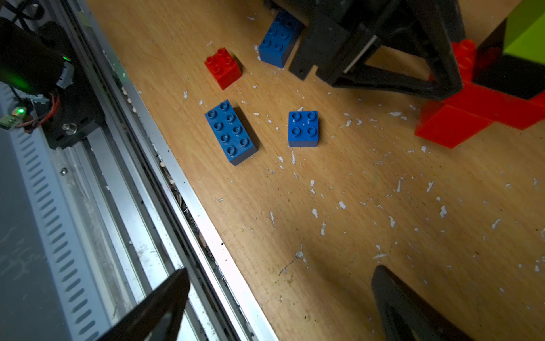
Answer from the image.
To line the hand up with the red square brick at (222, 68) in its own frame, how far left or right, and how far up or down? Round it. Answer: left by 7 centimetres / up by 9 centimetres
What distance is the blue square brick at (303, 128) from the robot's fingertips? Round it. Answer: 14 centimetres
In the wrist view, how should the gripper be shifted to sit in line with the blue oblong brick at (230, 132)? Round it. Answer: left by 5 centimetres / up by 3 centimetres
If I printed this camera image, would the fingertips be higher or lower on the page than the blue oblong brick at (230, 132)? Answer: lower
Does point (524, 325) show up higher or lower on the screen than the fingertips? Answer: lower
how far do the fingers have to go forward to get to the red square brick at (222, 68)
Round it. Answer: 19 centimetres
